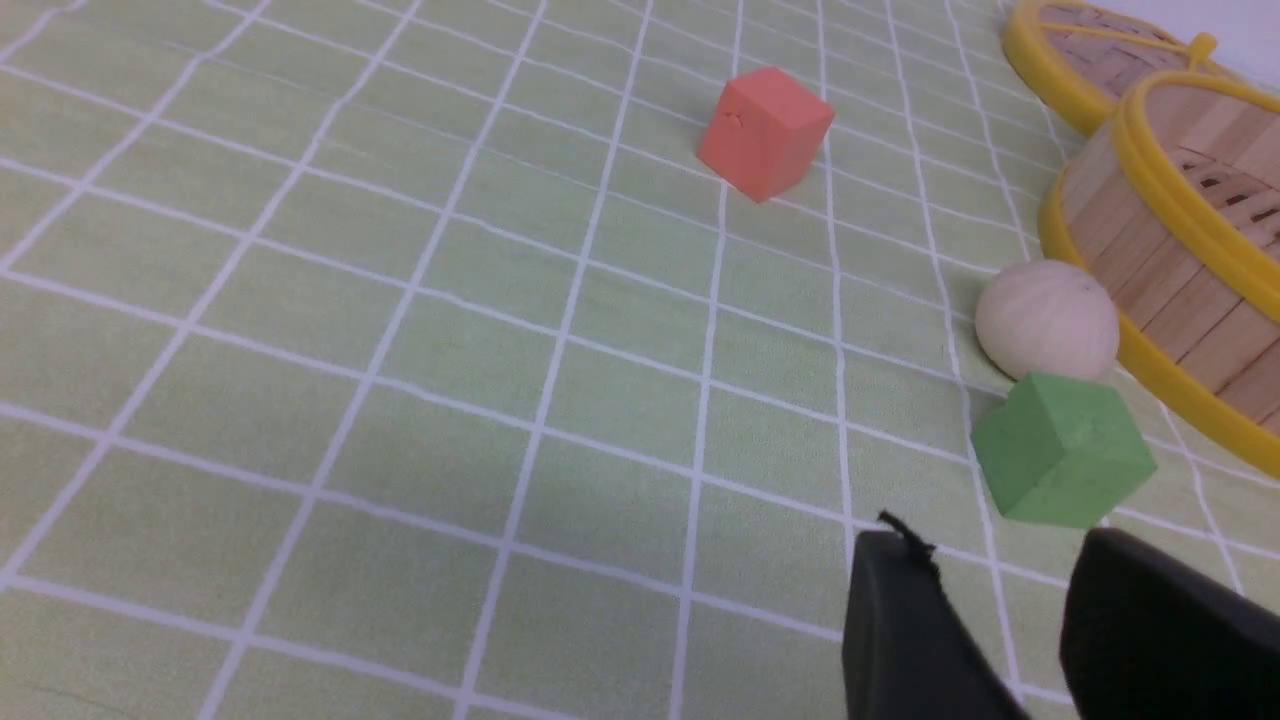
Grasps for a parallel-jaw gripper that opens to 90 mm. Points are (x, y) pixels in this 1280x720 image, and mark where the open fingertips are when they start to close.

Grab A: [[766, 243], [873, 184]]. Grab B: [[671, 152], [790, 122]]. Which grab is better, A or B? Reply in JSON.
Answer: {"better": "B", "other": "misses"}

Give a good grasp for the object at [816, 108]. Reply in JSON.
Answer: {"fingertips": [[705, 114], [809, 192]]}

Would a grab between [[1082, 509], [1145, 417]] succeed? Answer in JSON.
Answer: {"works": false, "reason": "finger_hits_object"}

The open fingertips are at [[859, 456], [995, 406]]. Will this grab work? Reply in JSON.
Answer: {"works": false, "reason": "slips"}

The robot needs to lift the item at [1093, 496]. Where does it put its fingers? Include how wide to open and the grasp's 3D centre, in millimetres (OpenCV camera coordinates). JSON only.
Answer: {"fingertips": [[969, 382], [1142, 546]], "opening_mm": 74, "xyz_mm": [136, 30, 302]}

